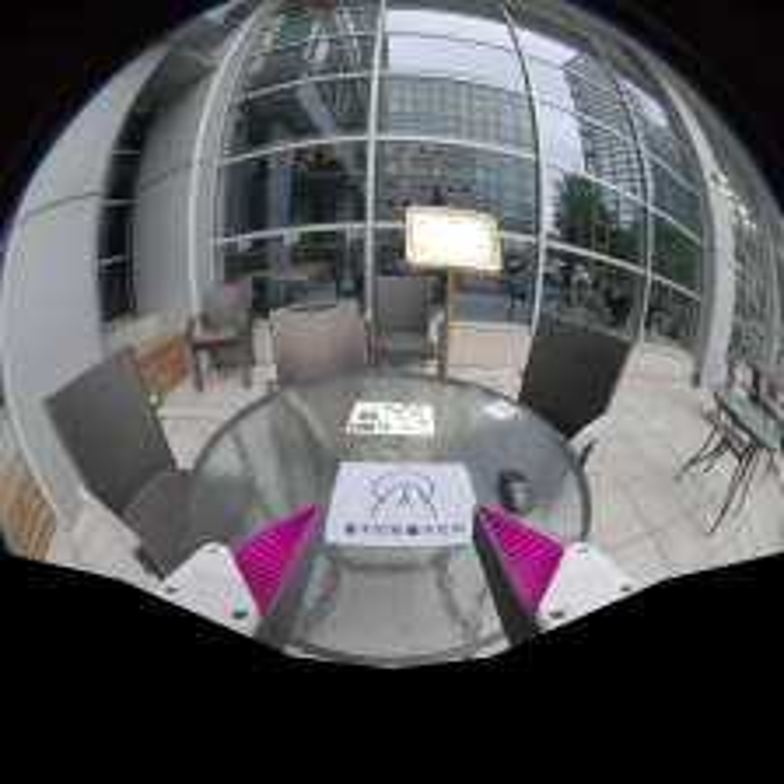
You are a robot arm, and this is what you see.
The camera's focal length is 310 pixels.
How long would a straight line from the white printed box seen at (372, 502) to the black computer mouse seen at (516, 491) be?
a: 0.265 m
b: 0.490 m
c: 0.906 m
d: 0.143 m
a
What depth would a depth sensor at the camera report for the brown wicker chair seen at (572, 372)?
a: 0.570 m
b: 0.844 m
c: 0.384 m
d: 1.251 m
d
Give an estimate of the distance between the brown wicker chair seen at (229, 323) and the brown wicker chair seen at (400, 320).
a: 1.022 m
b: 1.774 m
b
